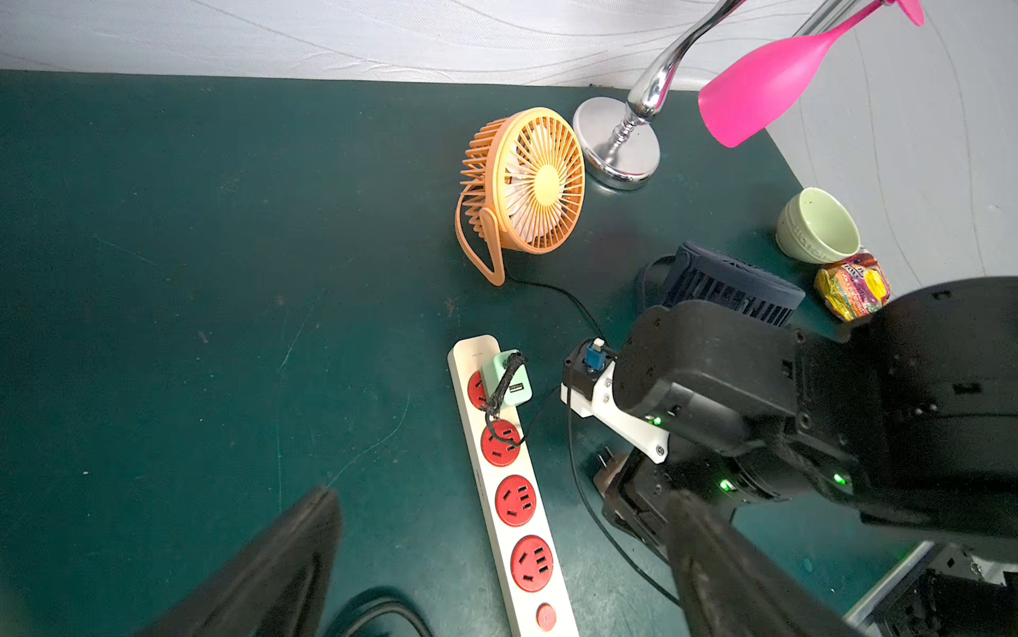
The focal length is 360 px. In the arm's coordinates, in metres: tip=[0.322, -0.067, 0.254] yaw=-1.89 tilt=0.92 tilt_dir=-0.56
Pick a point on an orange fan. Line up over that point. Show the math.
Orange fan: at (529, 181)
Going straight down, the gripper lands at: (421, 489)
Gap right in the picture ≈ 0.071 m
Gap up in the picture ≈ 0.246 m
Picture right, in the arm's axes = (cos(yaw), sin(yaw)) = (cos(-1.89), sin(-1.89)) = (-0.314, -0.949)
Picture up, in the arm's axes = (-sin(yaw), cos(yaw)) = (0.949, -0.314)
Move = gap right × picture right + gap up × picture up = 0.071 × (-0.314, -0.949) + 0.246 × (0.949, -0.314) = (0.211, -0.145) m
Target = tip + move = (0.322, -0.067) + (0.211, -0.145) = (0.533, -0.212) m
Distance to move = √(0.211² + (-0.145)²) = 0.256 m
Lined up before moving (within 0.02 m)? 0.256 ≥ 0.02, so no
